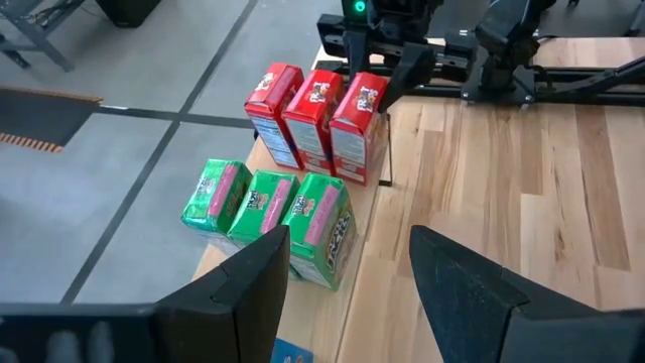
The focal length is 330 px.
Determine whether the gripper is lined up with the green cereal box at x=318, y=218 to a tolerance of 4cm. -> no
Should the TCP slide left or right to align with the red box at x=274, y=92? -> left
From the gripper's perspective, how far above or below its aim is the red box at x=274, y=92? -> up: 2.8cm
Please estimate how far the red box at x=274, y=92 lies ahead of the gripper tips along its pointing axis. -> 28.3cm
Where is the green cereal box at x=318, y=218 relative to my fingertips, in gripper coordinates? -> left: 1.5cm, then down: 6.4cm, then forward: 14.9cm
